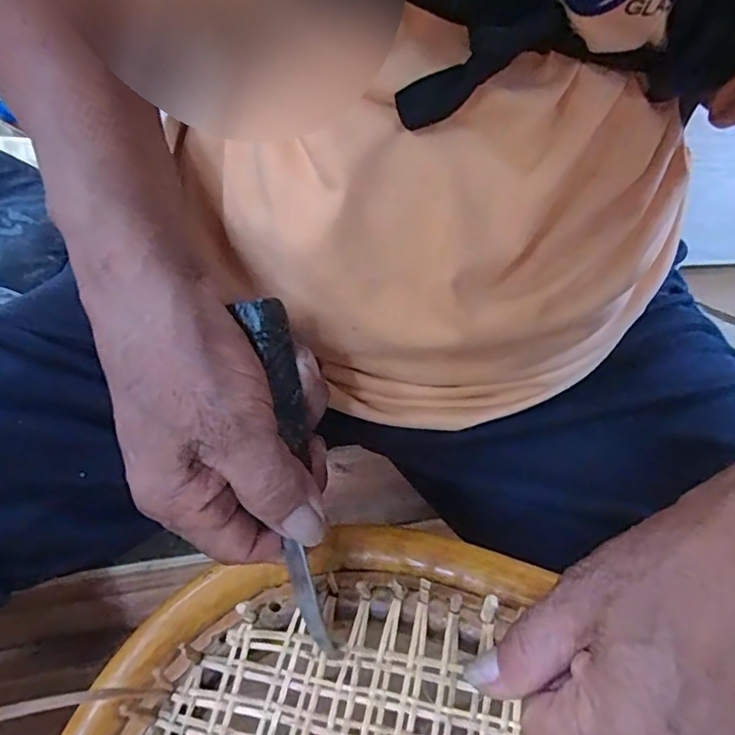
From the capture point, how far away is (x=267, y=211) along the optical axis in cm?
23.2

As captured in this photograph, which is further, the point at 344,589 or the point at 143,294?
the point at 344,589

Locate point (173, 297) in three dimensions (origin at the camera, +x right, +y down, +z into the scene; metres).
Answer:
(-0.065, -0.024, 0.183)

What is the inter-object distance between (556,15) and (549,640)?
219 mm

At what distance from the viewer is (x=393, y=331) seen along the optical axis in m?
0.236

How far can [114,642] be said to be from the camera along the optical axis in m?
0.374

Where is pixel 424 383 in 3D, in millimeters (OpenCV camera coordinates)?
(30, 8, 286)

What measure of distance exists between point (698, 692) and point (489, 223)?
0.570 feet

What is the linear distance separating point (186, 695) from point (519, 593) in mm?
147

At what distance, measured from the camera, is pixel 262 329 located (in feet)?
0.664

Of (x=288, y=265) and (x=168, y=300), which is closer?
(x=168, y=300)

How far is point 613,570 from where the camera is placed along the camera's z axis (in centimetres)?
18.4

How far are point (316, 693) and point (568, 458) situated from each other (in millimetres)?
176

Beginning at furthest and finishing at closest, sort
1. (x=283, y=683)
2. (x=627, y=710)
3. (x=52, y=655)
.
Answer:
(x=52, y=655)
(x=283, y=683)
(x=627, y=710)

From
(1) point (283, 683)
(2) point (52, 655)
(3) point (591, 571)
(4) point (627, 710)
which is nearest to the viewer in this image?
(4) point (627, 710)

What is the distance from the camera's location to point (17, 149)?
0.702 m

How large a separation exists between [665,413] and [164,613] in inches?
10.79

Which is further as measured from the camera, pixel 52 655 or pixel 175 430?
pixel 52 655

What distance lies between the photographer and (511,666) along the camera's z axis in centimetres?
20.2

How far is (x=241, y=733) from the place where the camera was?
0.214 meters

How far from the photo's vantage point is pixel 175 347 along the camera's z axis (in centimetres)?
17.8

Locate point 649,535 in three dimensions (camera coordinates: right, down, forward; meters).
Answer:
(0.094, 0.056, 0.182)

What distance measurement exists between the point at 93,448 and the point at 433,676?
7.28 inches
